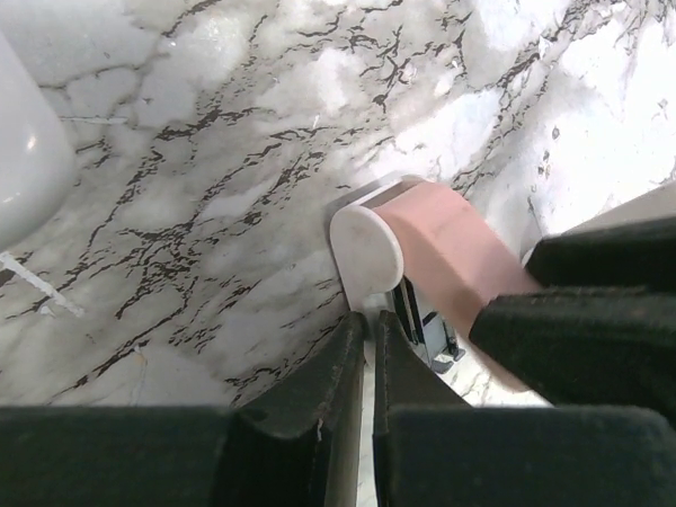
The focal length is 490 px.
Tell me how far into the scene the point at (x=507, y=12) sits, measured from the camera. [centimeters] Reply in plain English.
The depth is 17.8 cm.
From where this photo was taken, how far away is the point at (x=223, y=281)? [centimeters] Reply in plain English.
That's 12.9 cm.
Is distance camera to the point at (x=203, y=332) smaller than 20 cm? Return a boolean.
true
